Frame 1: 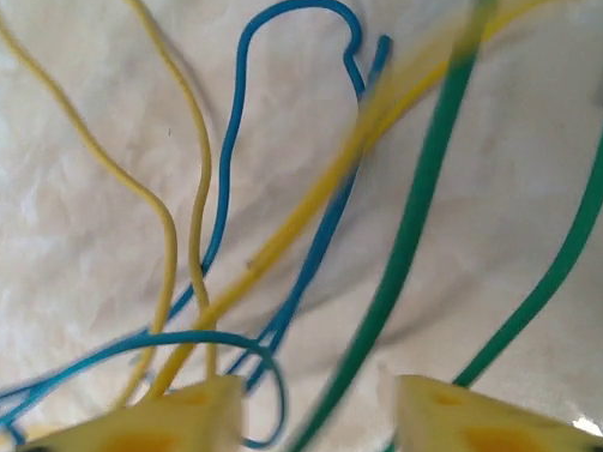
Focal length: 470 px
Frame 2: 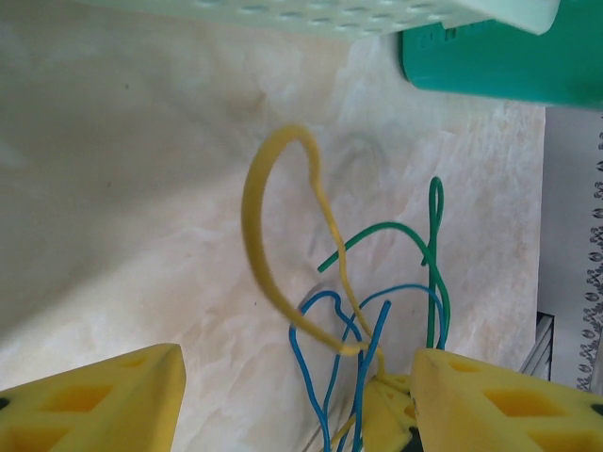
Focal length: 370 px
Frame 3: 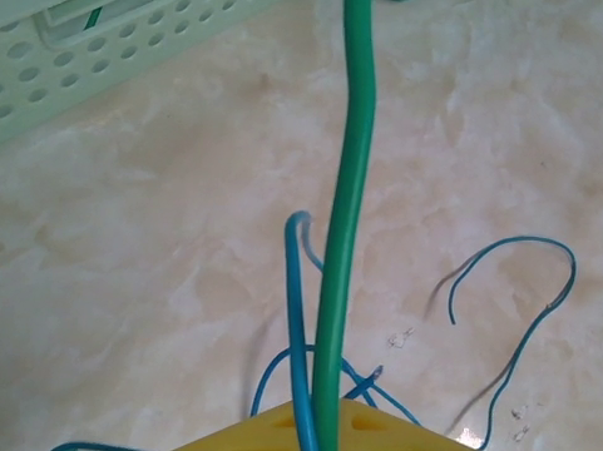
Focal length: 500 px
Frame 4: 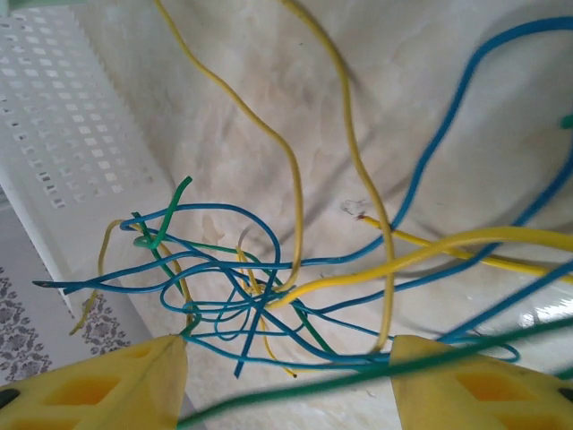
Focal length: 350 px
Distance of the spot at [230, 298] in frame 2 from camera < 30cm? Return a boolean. True
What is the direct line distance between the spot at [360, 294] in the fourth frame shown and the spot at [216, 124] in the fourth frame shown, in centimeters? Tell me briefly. About 13.3cm, straight-line.
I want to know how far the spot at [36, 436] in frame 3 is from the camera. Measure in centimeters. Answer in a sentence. I'd estimate 19.0cm.
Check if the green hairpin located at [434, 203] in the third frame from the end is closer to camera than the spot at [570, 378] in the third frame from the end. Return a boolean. True
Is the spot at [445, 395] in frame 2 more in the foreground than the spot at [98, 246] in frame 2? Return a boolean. True
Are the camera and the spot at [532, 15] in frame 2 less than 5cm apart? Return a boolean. False
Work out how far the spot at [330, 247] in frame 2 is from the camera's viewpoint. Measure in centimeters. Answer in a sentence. I'd estimate 18.4cm.
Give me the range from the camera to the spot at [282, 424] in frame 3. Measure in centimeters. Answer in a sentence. It's about 7.8cm away.
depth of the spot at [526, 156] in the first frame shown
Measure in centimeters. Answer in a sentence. I'd estimate 11.0cm.
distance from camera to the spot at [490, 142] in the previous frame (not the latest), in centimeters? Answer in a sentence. It's about 29.5cm away.
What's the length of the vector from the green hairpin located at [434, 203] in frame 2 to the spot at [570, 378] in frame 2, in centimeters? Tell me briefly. Around 49.6cm, point to point.
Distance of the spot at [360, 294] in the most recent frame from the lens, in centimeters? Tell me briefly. Estimated at 18.2cm.
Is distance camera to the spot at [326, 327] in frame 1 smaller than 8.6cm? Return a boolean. False
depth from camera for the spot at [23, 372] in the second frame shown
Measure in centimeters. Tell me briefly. Roughly 10.3cm.
